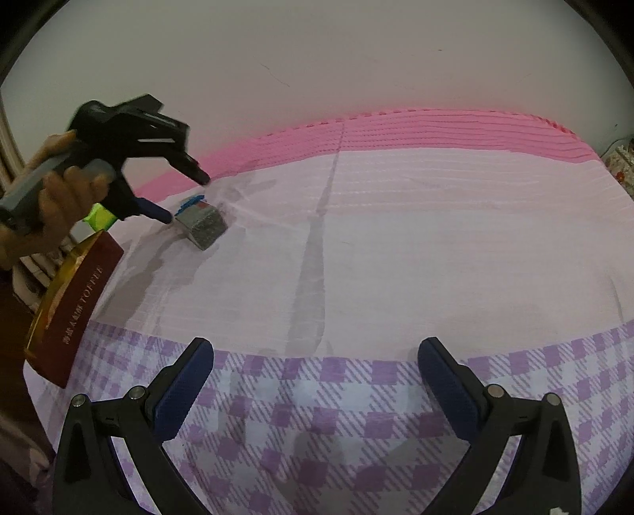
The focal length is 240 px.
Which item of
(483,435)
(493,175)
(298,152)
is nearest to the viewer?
(483,435)

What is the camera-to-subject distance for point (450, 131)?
0.864 ft

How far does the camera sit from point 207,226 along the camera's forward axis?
8.40 inches

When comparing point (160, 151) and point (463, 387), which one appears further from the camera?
point (160, 151)

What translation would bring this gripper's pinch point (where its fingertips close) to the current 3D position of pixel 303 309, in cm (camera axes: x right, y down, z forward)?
(-0.9, -1.2, 1.8)

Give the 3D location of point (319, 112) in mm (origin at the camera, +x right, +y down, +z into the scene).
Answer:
(8, -274, 365)

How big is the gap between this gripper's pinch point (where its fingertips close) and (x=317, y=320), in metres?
0.01

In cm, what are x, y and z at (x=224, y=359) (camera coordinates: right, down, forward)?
(-5.6, 5.5, 13.7)

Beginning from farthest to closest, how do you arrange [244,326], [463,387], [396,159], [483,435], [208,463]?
1. [396,159]
2. [244,326]
3. [208,463]
4. [463,387]
5. [483,435]

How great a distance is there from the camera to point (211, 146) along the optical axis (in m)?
0.43

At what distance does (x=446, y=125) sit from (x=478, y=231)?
23.1cm

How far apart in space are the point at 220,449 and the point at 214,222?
192mm

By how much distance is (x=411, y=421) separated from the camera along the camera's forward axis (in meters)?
0.09

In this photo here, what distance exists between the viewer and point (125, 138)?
0.522 ft

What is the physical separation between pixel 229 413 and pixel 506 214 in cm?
24.1

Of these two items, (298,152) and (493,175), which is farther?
(298,152)

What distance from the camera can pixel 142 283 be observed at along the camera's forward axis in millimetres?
216

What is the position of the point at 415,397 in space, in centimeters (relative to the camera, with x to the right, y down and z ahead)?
(4.7, 6.0, 9.7)

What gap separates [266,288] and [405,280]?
0.09m

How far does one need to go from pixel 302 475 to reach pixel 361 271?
0.12 m

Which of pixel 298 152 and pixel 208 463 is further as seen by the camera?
pixel 298 152

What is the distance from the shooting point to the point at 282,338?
0.14 meters

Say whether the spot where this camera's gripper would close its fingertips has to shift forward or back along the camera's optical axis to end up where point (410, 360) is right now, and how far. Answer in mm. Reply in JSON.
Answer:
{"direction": "back", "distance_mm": 19}

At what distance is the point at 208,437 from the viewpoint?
0.10 metres

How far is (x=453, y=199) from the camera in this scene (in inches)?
6.95

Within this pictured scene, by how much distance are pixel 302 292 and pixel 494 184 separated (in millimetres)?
203

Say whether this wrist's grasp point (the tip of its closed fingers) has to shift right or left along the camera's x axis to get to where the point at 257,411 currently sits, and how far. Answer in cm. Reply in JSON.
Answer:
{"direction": "left", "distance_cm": 3.2}
